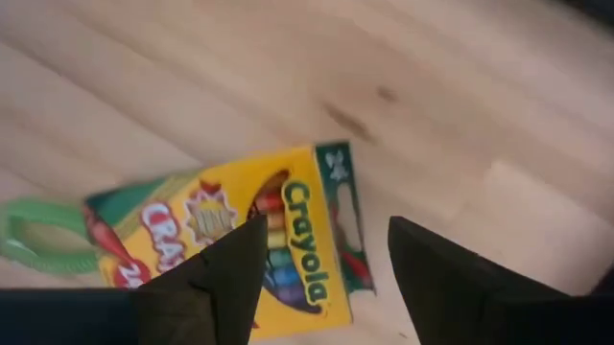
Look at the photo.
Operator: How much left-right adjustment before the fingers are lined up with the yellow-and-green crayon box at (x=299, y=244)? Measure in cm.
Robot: left: 1.2 centimetres
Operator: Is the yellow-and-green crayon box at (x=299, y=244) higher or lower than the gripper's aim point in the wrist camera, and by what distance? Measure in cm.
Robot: down: 1.7 centimetres
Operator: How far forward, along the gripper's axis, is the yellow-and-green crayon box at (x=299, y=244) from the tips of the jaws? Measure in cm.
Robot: 1.4 centimetres
